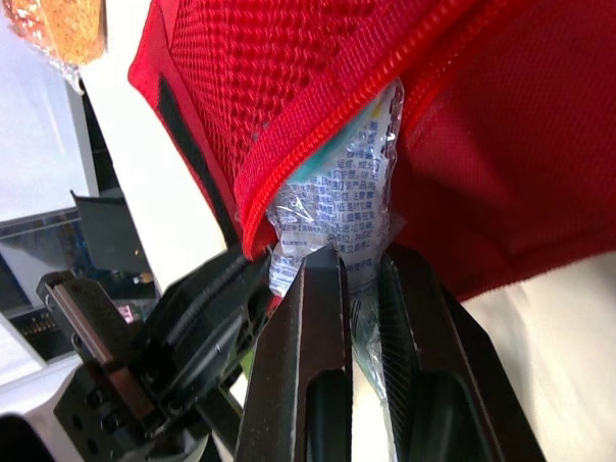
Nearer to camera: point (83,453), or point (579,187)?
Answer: Point (579,187) is nearer.
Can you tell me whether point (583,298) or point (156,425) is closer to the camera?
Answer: Point (583,298) is nearer.
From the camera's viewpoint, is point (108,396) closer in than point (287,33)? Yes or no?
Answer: No
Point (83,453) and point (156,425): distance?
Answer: ~2.6 centimetres
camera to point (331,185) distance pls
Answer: The camera is 8.0 centimetres from point (331,185).
